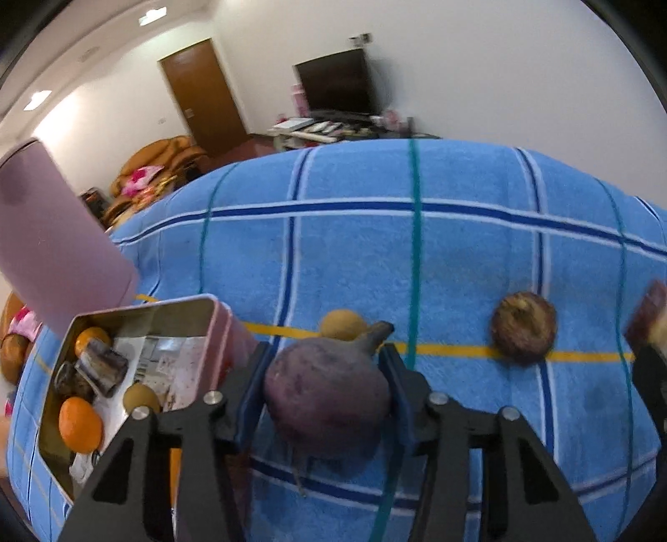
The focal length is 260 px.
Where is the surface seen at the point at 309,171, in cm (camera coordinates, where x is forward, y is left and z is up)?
(16.5, 1.2, 7.9)

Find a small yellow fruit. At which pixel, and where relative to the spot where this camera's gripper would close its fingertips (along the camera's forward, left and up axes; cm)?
(342, 325), offset (-0.5, -0.8, 1.5)

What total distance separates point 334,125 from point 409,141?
5.476 ft

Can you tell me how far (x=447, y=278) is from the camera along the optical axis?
0.131 m

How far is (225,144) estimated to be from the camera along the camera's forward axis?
348.0cm

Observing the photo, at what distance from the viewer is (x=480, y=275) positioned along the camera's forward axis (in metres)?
0.124

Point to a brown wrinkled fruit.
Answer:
(523, 334)

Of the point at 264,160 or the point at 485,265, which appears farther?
the point at 264,160

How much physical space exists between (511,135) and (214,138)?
405.1 centimetres

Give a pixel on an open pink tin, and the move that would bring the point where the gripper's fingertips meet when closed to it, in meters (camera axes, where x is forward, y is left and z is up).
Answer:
(196,309), offset (-0.001, 0.073, 0.022)

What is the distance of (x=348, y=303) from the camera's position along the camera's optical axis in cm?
14.7

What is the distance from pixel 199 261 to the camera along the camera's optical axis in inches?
7.41

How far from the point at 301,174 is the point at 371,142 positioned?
2.16 inches

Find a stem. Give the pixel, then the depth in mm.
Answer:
[376, 336], 104 mm

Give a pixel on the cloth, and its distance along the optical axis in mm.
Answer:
(417, 250), 136 mm

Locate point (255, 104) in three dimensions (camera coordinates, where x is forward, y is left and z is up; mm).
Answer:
(2783, 992, 2505)

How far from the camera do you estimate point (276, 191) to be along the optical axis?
0.170 metres

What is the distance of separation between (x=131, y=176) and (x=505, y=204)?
3876 millimetres

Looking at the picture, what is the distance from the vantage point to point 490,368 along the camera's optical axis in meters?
0.107

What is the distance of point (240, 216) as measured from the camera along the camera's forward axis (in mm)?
177

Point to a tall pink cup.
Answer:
(54,242)

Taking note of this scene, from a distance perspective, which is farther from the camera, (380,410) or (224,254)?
(224,254)

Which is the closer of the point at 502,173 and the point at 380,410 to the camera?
the point at 380,410
